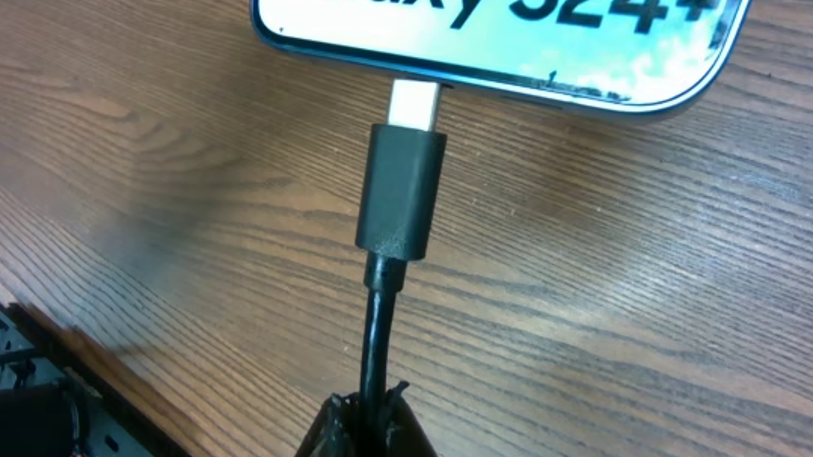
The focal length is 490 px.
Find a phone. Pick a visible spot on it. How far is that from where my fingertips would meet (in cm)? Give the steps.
Where the fingertips would meet: pixel (379, 428), depth ≈ 9.5 cm
Phone: pixel (607, 46), depth ≈ 6.4 cm
Ahead = object depth − fingertip depth = 6.4 − 9.5 = -3.1 cm
Right of the fingertips ≈ 3.0 cm
Down from the fingertips ≈ -6.1 cm
Distance = √(ahead² + right² + down²) = √((-3.1)² + 3.0² + (-6.1)²) = 7.5 cm
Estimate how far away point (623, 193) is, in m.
0.243
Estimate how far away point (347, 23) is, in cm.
8.0
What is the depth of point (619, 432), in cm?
23.1
